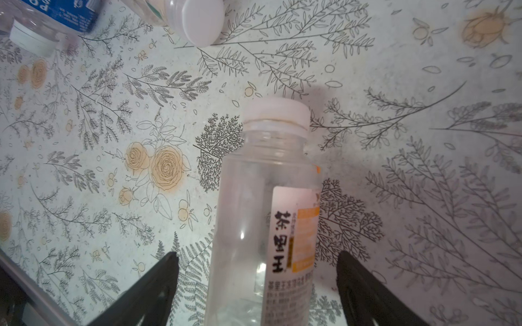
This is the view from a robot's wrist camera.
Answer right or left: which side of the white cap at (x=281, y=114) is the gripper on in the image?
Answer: left
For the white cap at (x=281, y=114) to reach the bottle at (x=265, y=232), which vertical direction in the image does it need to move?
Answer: down
